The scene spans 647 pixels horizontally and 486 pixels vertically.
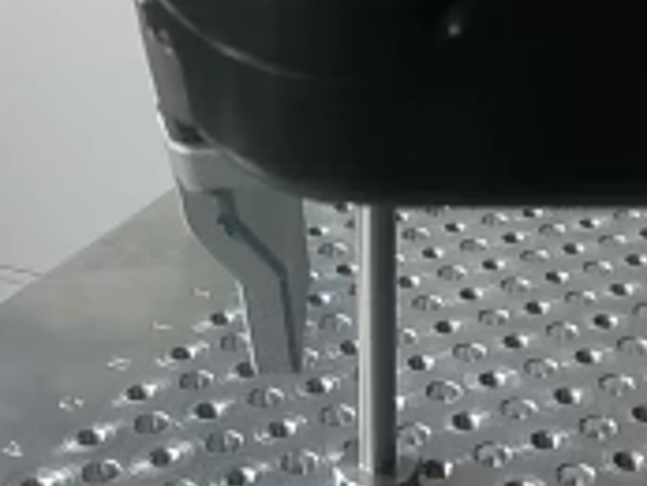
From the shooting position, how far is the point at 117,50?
1484mm

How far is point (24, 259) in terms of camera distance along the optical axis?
5.695 feet

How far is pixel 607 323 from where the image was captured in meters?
0.32

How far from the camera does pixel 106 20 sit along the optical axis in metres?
1.47

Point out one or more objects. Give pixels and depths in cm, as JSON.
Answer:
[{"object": "thin post", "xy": [375, 364], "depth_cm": 23.7}]

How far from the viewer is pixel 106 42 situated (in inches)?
58.53

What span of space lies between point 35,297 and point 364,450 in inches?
5.22

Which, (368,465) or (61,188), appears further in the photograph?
(61,188)

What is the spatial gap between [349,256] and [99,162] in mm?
1278

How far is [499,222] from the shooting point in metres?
0.38

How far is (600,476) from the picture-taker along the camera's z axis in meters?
0.25

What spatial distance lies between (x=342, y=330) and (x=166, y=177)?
1.26 metres

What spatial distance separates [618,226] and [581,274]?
3.7 cm

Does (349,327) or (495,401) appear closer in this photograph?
(495,401)

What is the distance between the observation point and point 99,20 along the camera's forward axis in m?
1.48

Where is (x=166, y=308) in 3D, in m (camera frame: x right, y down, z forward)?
(-0.045, 0.019, 0.330)

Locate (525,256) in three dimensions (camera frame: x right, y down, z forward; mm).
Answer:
(64, 4, 354)

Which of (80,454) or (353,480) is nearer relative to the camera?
(353,480)
